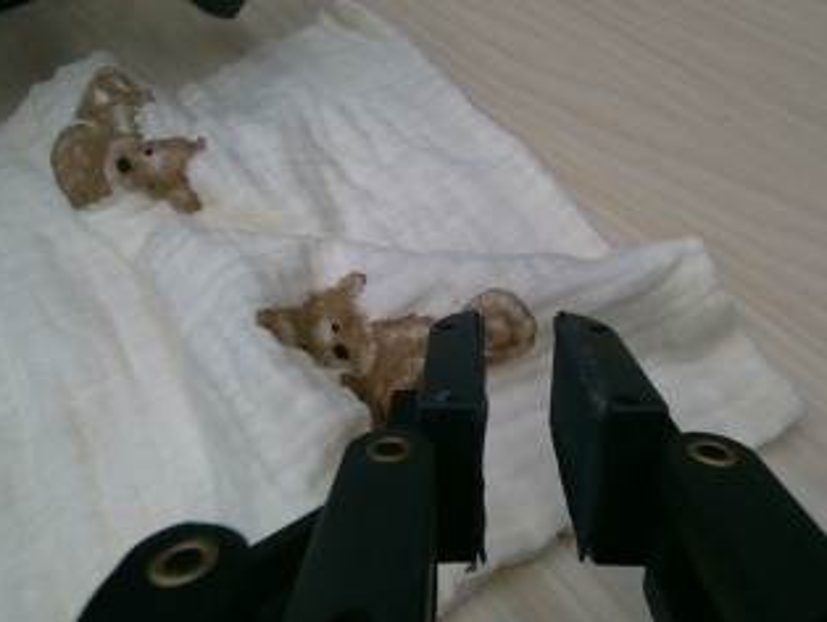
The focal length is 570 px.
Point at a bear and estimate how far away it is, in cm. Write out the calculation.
Position in the image: (106, 162)
Opposite edges: (57, 138), (204, 142)
Apparent span = √((204 − 57)² + (142 − 138)²) = 147 px
Real span ≈ 5.2 cm
Distance from the camera = focal length × real span ÷ apparent span = 570 × 5.2 ÷ 147 = 20.2 cm
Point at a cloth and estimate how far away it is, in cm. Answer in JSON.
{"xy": [117, 415], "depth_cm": 16.6}
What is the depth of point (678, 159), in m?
0.209
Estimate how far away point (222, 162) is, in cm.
20.7
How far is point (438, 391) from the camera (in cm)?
7.6
